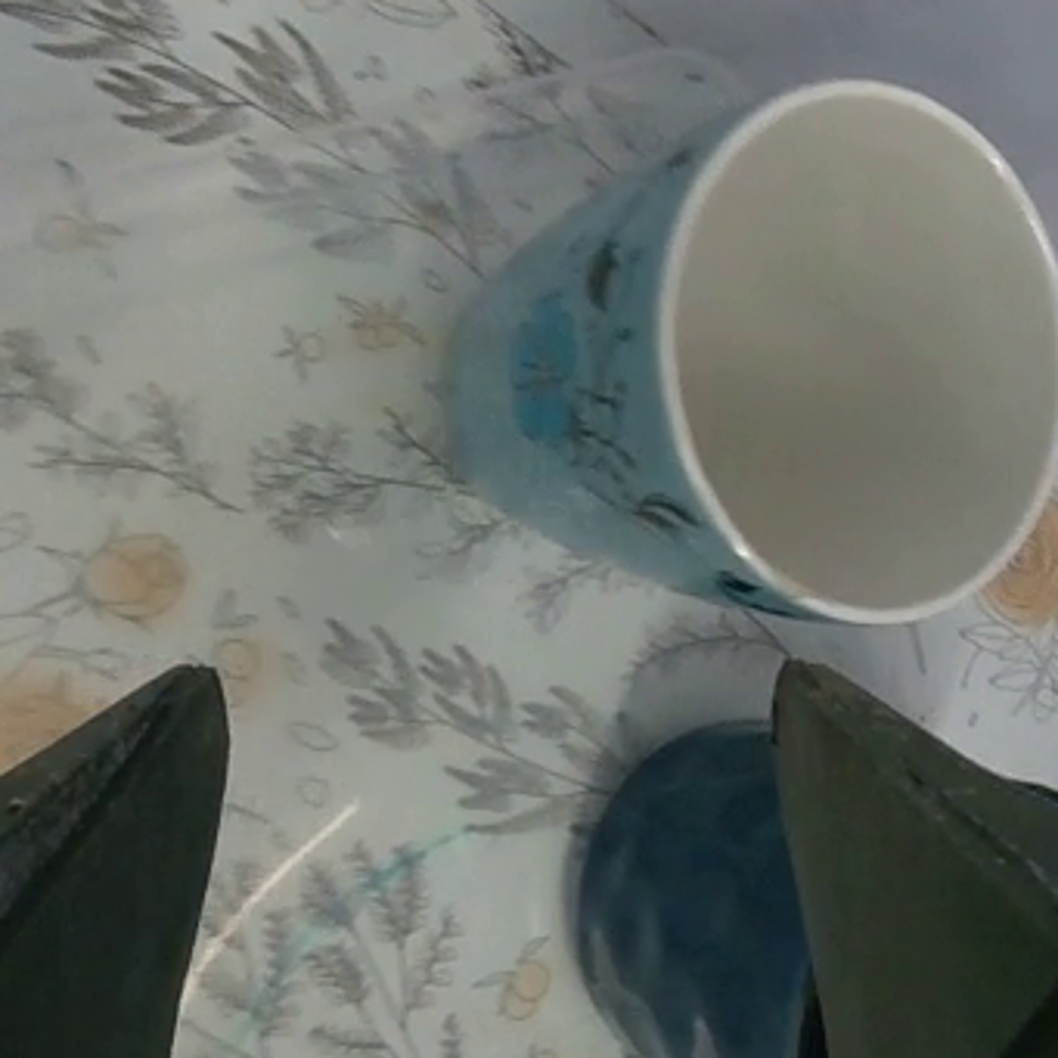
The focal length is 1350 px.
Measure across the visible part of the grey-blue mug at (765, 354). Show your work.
Real size ≈ 7.7 cm
Opposite edges: (714, 596), (824, 84)
Size in pixels = √((824 − 714)² + (596 − 84)²) = 524 px
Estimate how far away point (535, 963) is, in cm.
30.0
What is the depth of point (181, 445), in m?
0.261
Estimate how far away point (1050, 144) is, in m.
0.285
